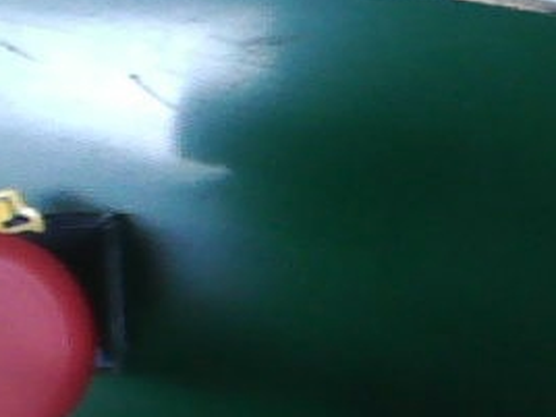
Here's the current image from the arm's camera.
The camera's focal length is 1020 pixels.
Q1. Is the spot at pixel (57, 279) nearer to the point the photo was taken from than the spot at pixel (216, 21)? Yes or no?
A1. Yes

Q2. how far away is the spot at pixel (229, 160) from the camera in this shot
Round it. Tell me briefly.
A2. About 24 centimeters.

Q3. Give me the depth of the spot at pixel (162, 65). Round it. Answer in a sentence.
A3. I'd say 24 centimeters.

Q4. Report the depth value at the spot at pixel (200, 384). Round it. Answer in a sentence.
A4. That's 25 centimeters.

Q5. Report the point-to-point distance between the spot at pixel (200, 384) and the spot at pixel (216, 21). Round it. Answer in a sentence.
A5. I get 9 centimeters.

Q6. dist the spot at pixel (48, 131) to the spot at pixel (274, 254)? Round it. Answer in a sentence.
A6. They're about 6 centimeters apart.

Q7. Camera distance of the spot at pixel (274, 254)? Round it. Answer in a sentence.
A7. The depth is 24 centimeters.

Q8. Can you tell if the spot at pixel (48, 131) is more than 60 centimeters away from the camera? Yes or no?
A8. No

